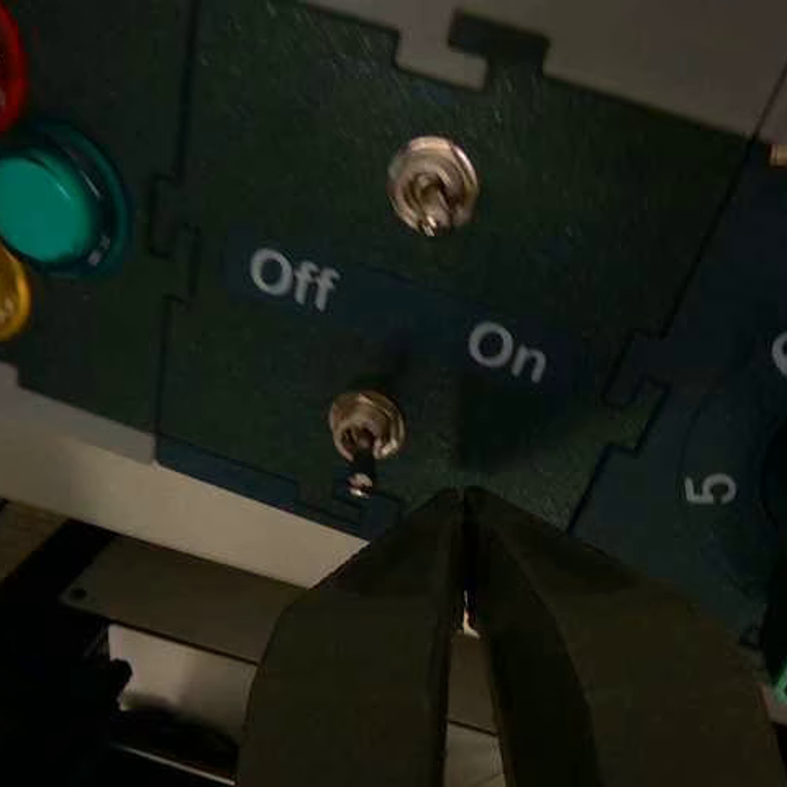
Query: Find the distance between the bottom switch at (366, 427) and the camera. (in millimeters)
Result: 147 millimeters.
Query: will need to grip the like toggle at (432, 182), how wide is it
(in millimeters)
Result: 16 millimeters.
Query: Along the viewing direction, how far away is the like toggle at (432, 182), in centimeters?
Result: 12.4 centimeters.
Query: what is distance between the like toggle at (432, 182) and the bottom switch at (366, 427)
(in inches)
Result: 2.0 inches.
